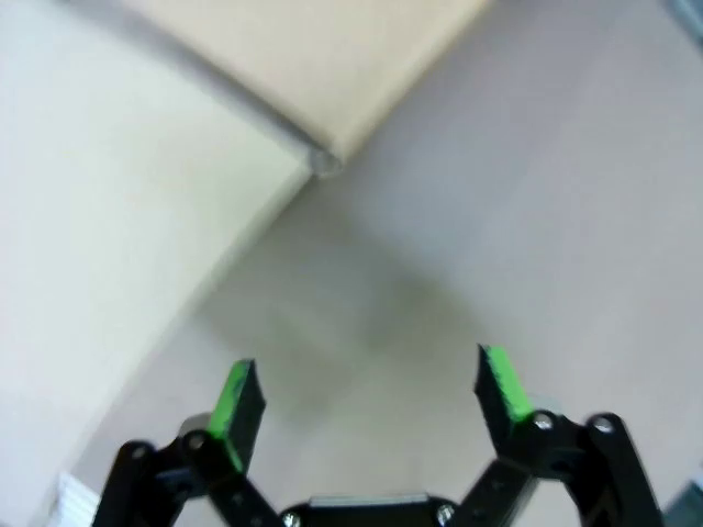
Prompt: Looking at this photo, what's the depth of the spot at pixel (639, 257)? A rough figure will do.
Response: 22 cm

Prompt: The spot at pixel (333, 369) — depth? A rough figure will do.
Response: 23 cm

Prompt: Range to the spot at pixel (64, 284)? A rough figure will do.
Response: 11 cm

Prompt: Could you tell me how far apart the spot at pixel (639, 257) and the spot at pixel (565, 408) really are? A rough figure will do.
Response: 12 cm

